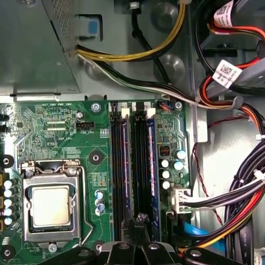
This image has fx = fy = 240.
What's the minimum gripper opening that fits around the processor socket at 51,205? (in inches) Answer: 1.2in
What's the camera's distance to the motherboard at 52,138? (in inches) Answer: 8.1in
